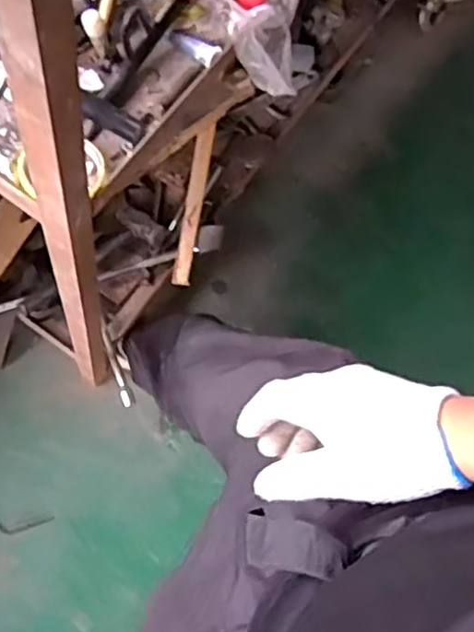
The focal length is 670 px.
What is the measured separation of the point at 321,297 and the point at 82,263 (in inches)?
34.10

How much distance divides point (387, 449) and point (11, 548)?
104.4cm

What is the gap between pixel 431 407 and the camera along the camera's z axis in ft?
1.411

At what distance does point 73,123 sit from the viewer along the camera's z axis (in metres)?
0.544

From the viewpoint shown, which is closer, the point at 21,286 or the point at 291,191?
the point at 21,286

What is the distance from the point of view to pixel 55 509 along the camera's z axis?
1.306 meters

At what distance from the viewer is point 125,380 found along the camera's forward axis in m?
1.299

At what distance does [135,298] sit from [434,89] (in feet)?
3.147

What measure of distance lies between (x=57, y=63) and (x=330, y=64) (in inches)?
48.81

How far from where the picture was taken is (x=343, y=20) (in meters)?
1.555

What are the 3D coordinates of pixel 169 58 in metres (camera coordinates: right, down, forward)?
(-0.081, -0.304, 0.803)

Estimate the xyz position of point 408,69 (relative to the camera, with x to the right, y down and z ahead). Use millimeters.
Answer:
(425, -614, 1716)

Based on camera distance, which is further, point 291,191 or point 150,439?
point 291,191

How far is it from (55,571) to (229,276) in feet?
2.281

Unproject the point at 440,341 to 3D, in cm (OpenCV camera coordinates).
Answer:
(46.6, 5.9, 156.6)

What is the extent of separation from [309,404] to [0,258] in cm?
91.0

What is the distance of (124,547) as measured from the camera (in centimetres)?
130.5

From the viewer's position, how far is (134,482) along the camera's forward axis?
4.428 feet

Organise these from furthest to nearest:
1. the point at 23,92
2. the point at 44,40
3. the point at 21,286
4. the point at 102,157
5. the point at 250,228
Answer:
the point at 250,228 → the point at 21,286 → the point at 102,157 → the point at 23,92 → the point at 44,40

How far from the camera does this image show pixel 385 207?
5.275ft

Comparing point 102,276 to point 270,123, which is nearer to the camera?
point 102,276

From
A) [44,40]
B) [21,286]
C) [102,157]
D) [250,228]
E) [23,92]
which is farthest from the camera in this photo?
[250,228]

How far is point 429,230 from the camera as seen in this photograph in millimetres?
1597
